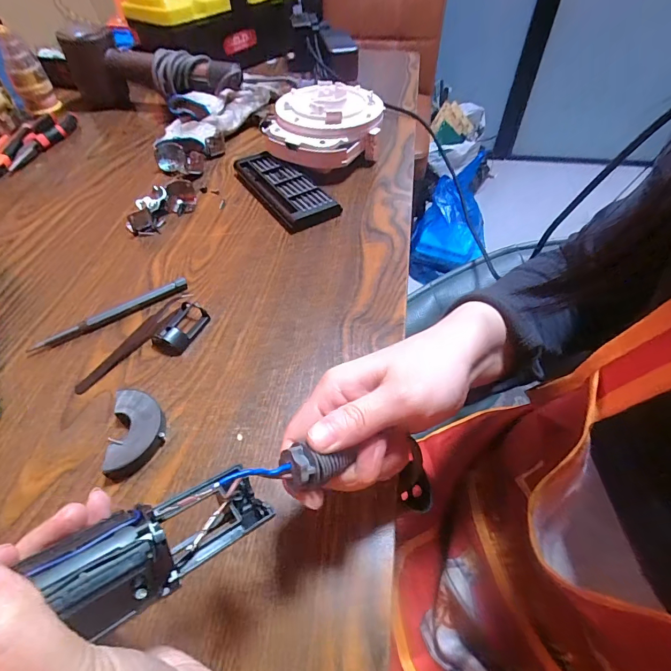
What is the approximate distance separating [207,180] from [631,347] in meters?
0.486

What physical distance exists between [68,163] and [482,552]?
0.681m

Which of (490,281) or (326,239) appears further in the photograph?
(490,281)

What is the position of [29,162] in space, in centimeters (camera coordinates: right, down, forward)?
(-41.1, -23.3, 52.9)

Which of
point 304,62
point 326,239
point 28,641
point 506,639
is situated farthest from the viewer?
point 304,62

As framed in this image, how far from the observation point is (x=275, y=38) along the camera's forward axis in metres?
0.754

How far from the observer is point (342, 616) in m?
0.213

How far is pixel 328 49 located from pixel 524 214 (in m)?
1.402

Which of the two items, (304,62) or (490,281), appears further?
(304,62)

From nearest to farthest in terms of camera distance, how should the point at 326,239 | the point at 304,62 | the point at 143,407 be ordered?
the point at 143,407 < the point at 326,239 < the point at 304,62

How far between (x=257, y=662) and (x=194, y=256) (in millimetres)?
345

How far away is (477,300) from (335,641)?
21.4cm

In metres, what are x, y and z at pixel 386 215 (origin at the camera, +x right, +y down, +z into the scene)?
(0.059, -0.138, 0.454)

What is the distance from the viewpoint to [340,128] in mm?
478

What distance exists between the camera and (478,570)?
34.4 cm

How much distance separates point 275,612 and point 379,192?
0.437m

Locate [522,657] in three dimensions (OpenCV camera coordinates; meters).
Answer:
(0.146, 0.252, 0.308)

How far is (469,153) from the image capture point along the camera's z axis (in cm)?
160.5

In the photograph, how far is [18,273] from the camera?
39.3 cm

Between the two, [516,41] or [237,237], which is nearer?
[237,237]

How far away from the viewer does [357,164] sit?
1.684 ft

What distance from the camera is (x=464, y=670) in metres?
0.340

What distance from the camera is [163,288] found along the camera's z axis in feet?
1.215
